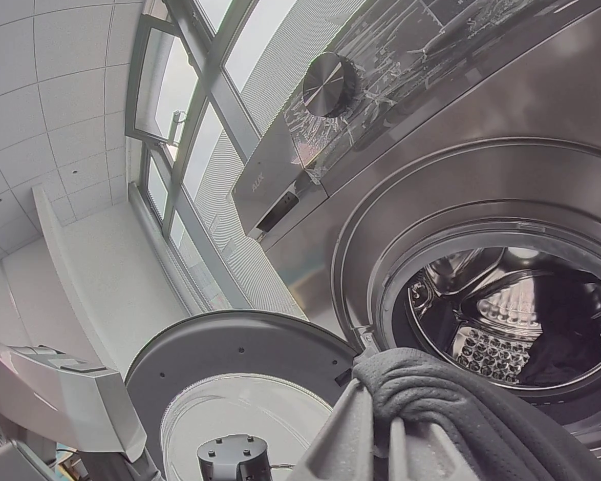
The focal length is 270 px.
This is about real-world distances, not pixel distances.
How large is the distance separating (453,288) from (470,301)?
0.169 ft

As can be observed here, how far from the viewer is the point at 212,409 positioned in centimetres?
33.9

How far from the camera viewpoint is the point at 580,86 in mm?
88

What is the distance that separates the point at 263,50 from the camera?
51.37 inches

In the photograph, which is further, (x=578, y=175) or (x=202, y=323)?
(x=202, y=323)

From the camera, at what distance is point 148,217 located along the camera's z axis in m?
3.747

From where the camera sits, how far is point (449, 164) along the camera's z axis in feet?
0.606

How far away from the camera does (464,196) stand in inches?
7.50

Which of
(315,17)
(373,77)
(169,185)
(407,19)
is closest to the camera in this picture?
(407,19)

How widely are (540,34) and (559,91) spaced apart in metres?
0.040

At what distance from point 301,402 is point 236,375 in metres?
0.097

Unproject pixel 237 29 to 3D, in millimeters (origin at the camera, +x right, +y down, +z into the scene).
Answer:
(-440, -1210, 1336)

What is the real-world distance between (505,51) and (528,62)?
0.018 metres

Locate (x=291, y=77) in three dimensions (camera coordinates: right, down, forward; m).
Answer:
(-0.080, -0.810, 1.231)

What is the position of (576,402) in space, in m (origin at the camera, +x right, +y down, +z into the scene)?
(0.336, 0.221, 0.186)

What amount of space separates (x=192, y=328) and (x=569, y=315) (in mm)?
664

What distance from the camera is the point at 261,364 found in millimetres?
354

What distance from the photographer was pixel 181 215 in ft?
9.097

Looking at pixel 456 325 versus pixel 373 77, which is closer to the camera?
pixel 373 77

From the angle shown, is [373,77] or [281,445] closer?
[373,77]

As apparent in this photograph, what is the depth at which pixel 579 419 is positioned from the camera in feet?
0.530

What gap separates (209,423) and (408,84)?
0.457 meters

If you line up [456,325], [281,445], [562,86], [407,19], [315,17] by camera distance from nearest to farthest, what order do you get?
1. [562,86]
2. [407,19]
3. [281,445]
4. [456,325]
5. [315,17]
